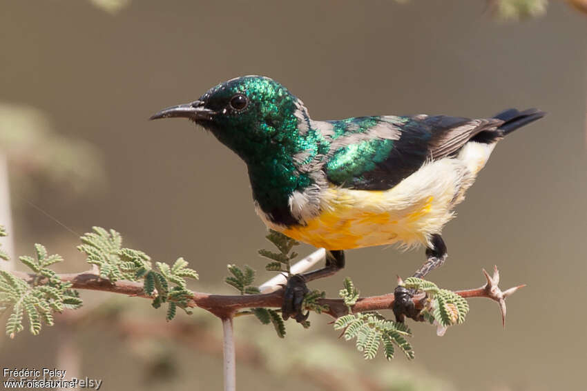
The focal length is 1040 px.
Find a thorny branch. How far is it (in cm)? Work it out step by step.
Position in the image: (274, 297)
Edge pixels: (15, 273), (516, 290)
Size in the image = sqrt((516 - 15)^2 + (290 - 273)^2) = 501 px
Physical size: about 10.2 cm
Depth = focal length * physical size / size in the image = 1040 * 10.2 / 501 = 21.2 cm
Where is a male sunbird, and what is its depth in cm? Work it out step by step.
Position in the image: (349, 172)
Edge pixels: (150, 117), (463, 194)
Size in the image = sqrt((463 - 150)^2 + (194 - 117)^2) = 322 px
Physical size: about 7.8 cm
Depth = focal length * physical size / size in the image = 1040 * 7.8 / 322 = 25.2 cm
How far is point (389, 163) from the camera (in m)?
0.263
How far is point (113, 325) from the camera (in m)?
0.309
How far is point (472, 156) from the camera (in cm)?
29.7
